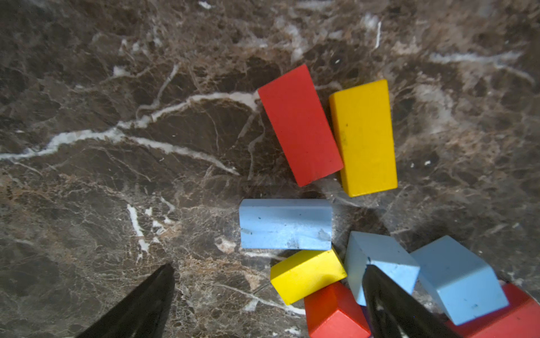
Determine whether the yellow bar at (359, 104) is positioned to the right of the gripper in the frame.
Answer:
Yep
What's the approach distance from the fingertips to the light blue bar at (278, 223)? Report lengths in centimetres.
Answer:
3 cm
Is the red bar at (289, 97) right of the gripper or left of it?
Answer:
Right
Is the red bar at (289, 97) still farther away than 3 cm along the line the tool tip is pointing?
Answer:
Yep
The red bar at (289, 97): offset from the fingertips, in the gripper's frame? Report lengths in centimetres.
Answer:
Right by 1 cm, then up by 7 cm, then forward by 5 cm
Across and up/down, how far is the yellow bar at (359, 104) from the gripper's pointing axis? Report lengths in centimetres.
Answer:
Right by 5 cm, then up by 7 cm
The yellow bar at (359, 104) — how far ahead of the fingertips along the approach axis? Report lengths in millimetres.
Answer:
45 mm
